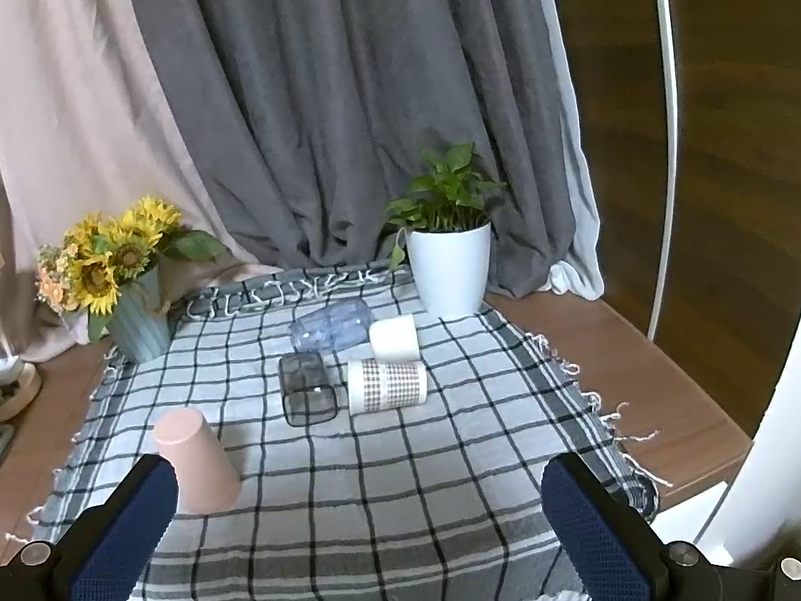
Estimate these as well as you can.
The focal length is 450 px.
Q1. If the camera focused exactly on the pink cup seen at column 186, row 441, would the sunflower vase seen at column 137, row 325 be blurred because it lies in front of the focus or behind the focus?
A1. behind the focus

Q2. Which direction, right or left, must x grow across the image so that the pink cup seen at column 186, row 441 gets a larger x than the white cup seen at column 394, row 335?
A2. left

Q3. If this photo were mirrored by mistake, on which side of the sunflower vase would the white cup seen at column 394, row 335 appear, right or left?
A3. left

Q4. Which side of centre would the pink cup seen at column 186, row 441 appear on in a copy of this photo wrongly mirrored left-to-right twice, right or left?
A4. left

Q5. If the robot kept only the right half of the image, would the sunflower vase still be visible?
A5. no

